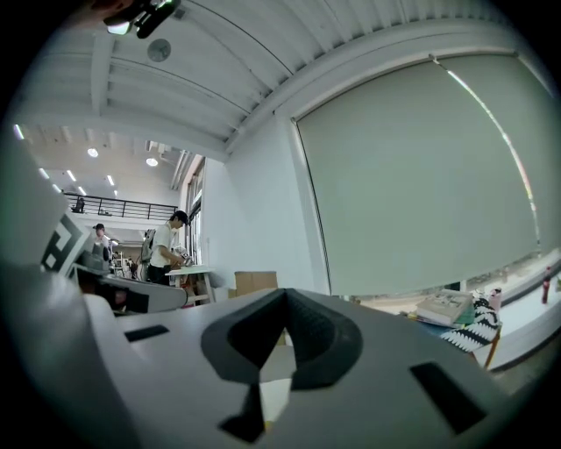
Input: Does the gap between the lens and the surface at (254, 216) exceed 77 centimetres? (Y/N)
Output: Y
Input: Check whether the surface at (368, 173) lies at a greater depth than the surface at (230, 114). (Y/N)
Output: N
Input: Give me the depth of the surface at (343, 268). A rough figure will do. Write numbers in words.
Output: ninety-one centimetres
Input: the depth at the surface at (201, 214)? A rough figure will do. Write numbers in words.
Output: two hundred forty-four centimetres
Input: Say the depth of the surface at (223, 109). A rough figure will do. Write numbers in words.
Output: one hundred twenty-six centimetres
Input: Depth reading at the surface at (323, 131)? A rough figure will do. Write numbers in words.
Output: one hundred eight centimetres
